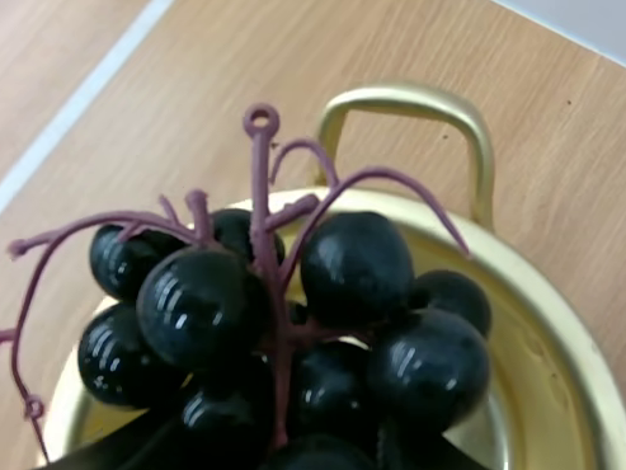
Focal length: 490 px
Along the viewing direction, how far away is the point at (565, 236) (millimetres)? Roughly 197 mm.
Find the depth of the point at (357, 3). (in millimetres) Roughly 249 mm.
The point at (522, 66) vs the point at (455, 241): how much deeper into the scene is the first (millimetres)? Roughly 87 mm.
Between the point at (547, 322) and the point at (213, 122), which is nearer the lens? The point at (547, 322).
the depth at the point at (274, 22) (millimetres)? Roughly 257 mm.
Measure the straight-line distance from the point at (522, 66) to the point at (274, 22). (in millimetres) Roughly 124 mm.
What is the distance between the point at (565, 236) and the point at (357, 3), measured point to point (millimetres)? Roughly 151 mm.
